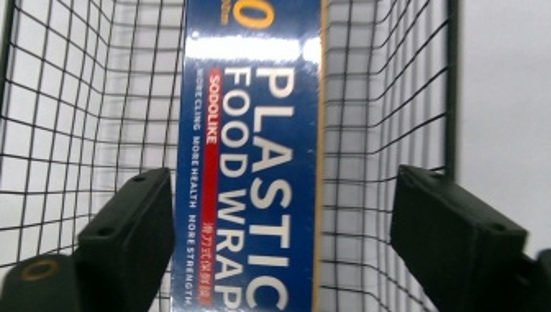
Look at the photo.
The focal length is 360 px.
Of the point at (109, 275) and the box at (255, 133), the one in front from the camera's view is the point at (109, 275).
The real-world distance between the point at (502, 173) and the box at (255, 133) is approximately 12 cm.
The point at (502, 173) is more remote from the camera than the point at (276, 188) by 5 cm.
Seen from the camera, the point at (504, 58) lies at a depth of 18 cm.
The camera depth at the point at (81, 220) is 19 cm.
The camera is separated from the point at (112, 145) by 19 cm.
